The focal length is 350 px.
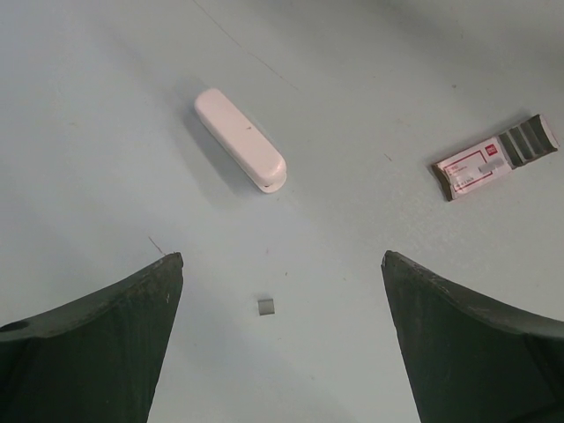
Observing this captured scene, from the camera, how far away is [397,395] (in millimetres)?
319

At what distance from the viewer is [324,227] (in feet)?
1.084

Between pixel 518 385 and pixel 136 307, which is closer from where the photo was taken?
pixel 518 385

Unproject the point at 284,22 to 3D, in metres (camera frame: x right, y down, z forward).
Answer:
(-0.001, -0.195, 0.349)

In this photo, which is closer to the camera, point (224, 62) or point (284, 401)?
point (284, 401)

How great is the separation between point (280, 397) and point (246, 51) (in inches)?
13.16

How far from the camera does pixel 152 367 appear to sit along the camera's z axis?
0.114m

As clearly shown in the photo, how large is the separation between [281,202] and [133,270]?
0.151m

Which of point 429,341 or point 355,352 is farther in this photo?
point 355,352

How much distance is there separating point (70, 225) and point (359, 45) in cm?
33.4

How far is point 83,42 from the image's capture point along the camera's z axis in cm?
33.6

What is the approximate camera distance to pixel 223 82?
33.9 centimetres

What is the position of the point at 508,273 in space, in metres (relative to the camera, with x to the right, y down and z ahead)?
(0.220, 0.058, 0.336)

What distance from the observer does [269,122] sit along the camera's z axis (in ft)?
1.107

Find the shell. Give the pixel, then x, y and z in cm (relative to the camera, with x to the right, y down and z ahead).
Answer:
[266, 307], at (-1.7, 8.7, 32.0)

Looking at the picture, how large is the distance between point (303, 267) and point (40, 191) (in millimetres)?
258

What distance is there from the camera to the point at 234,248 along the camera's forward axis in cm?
32.4

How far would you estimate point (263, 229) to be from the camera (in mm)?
327
